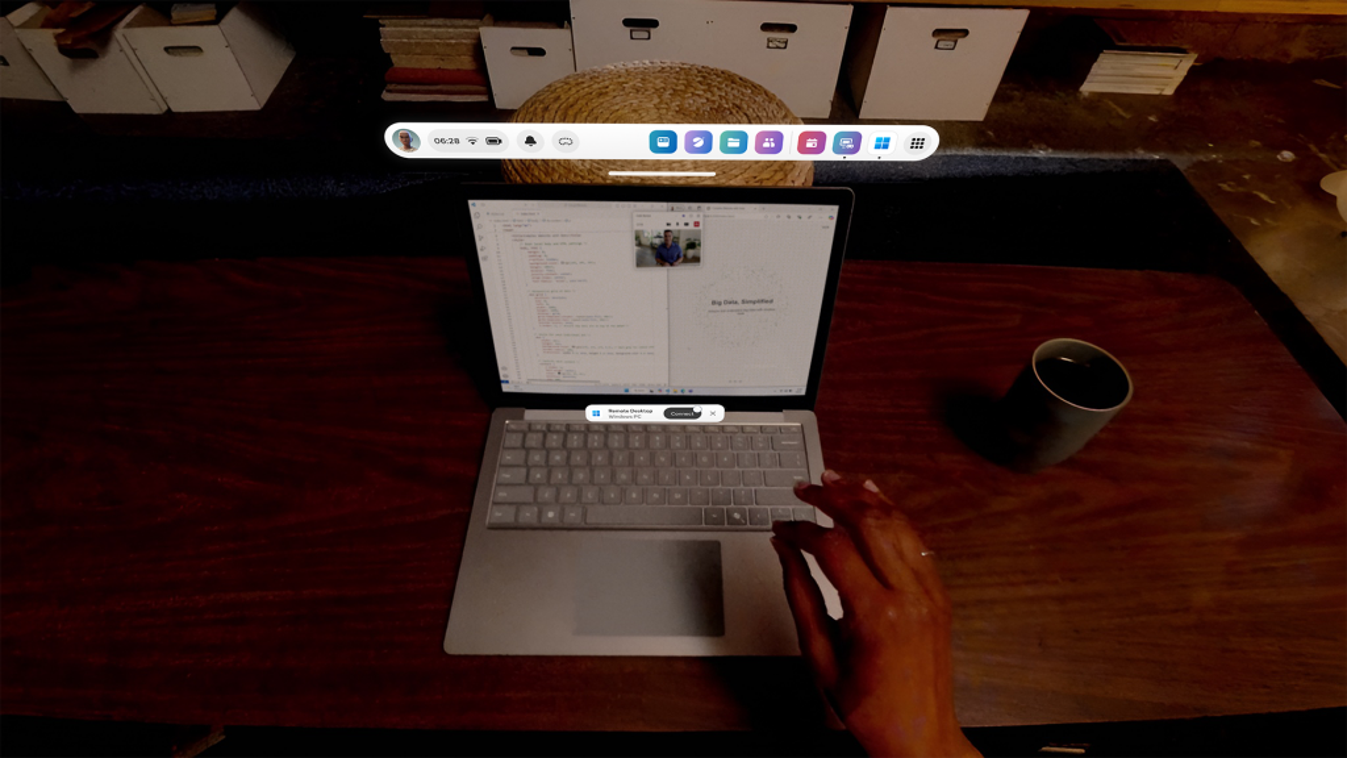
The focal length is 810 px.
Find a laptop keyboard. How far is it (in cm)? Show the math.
Location: (649, 475)
Edges: (495, 475), (807, 475)
Size in pixels = 807 − 495 = 312 px
True size ≈ 27.0 cm
Depth = focal length × true size ÷ size in pixels = 810 × 27.0 ÷ 312 = 70.1 cm
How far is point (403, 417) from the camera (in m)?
0.76
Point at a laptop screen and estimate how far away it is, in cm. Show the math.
Location: (653, 295)
Edges: (486, 290), (822, 299)
Size in pixels = √((822 − 486)² + (299 − 290)²) = 336 px
True size ≈ 27.7 cm
Depth = focal length × true size ÷ size in pixels = 810 × 27.7 ÷ 336 = 66.8 cm
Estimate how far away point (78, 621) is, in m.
0.62
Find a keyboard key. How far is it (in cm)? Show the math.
Location: (641, 516)
Edges: (584, 516), (700, 517)
Size in pixels = √((700 − 584)² + (517 − 516)²) = 116 px
True size ≈ 9.7 cm
Depth = focal length × true size ÷ size in pixels = 810 × 9.7 ÷ 116 = 67.7 cm
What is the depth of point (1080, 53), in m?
1.67
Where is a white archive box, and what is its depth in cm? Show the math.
Location: (524, 59)
Edges: (488, 75), (570, 38)
Size in pixels = √((570 − 488)² + (75 − 38)²) = 90 px
True size ≈ 16.6 cm
Depth = focal length × true size ÷ size in pixels = 810 × 16.6 ÷ 90 = 149.4 cm
